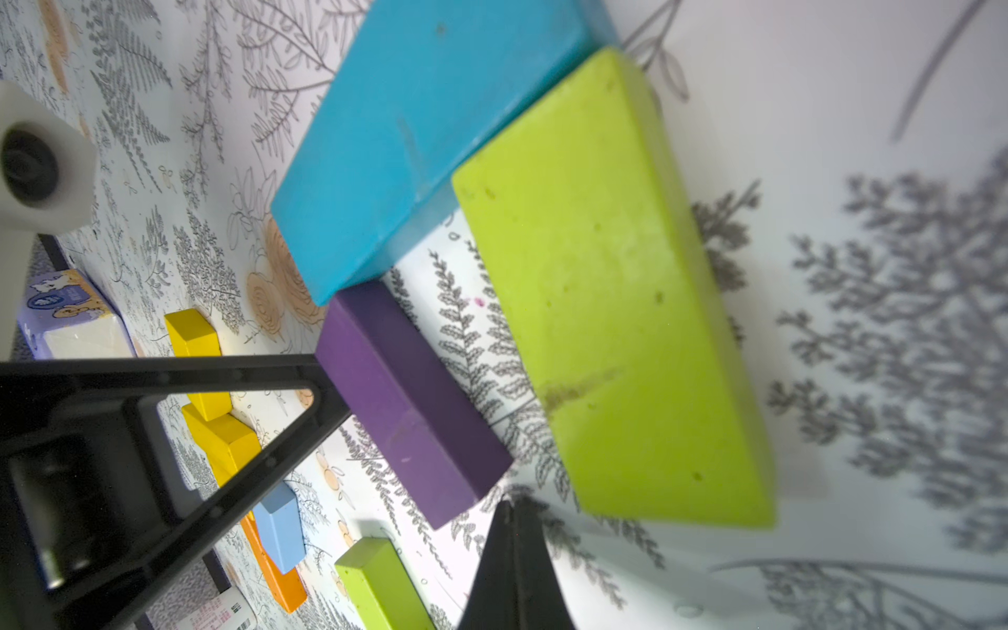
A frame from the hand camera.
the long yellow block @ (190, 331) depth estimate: 200 mm
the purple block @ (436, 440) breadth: 29 mm
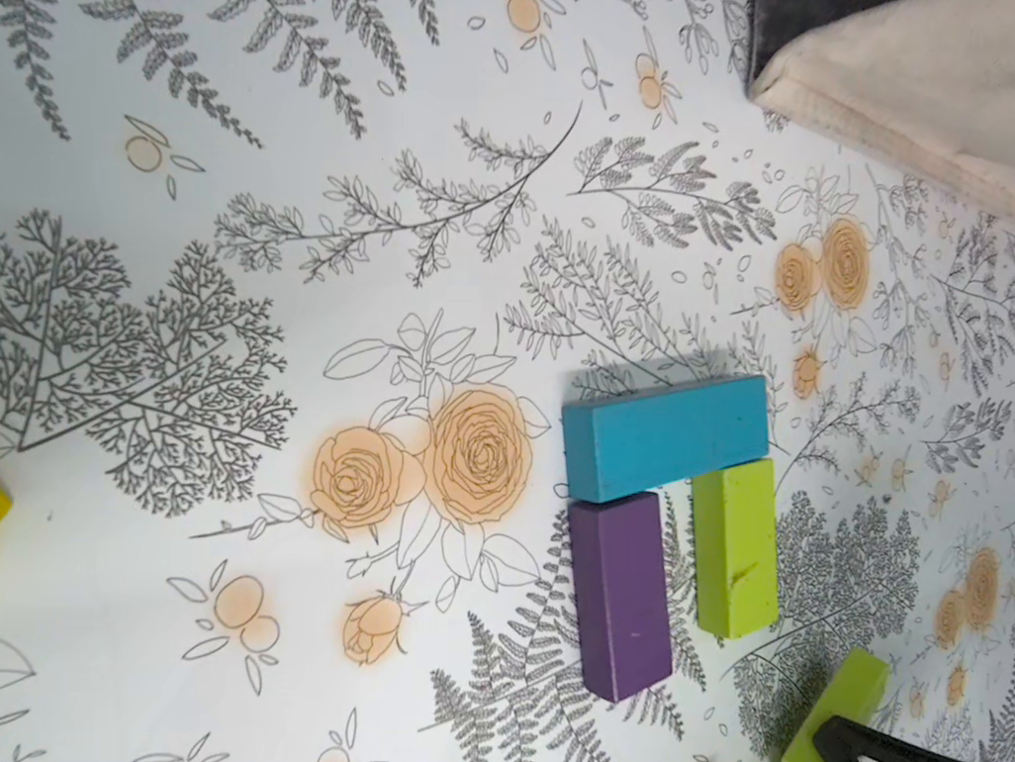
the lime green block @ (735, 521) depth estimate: 245 mm
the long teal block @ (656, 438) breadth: 29 mm
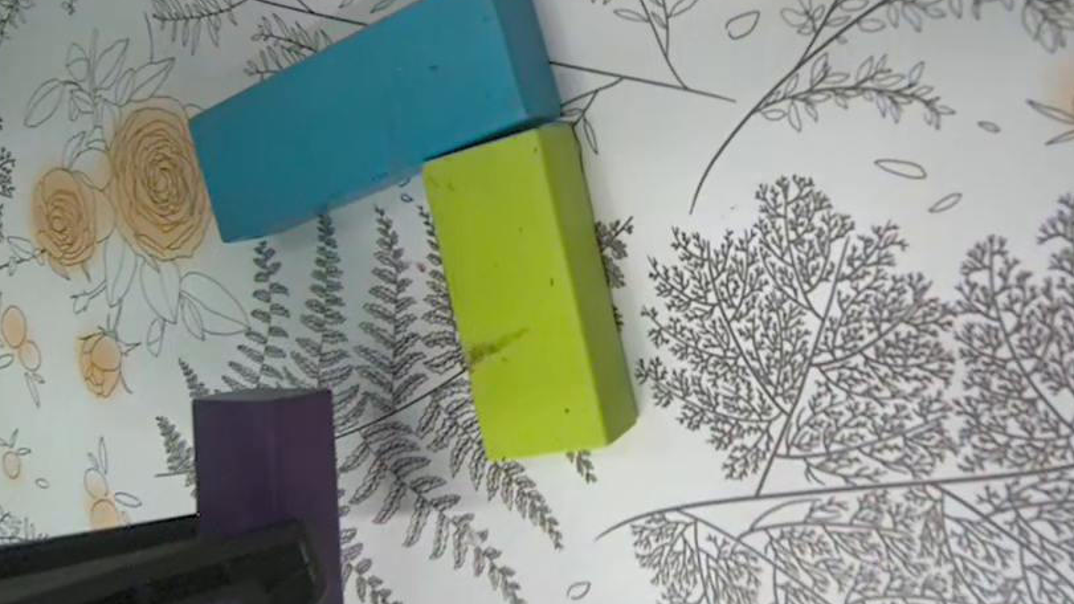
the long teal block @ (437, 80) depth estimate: 180 mm
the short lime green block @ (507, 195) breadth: 33 mm
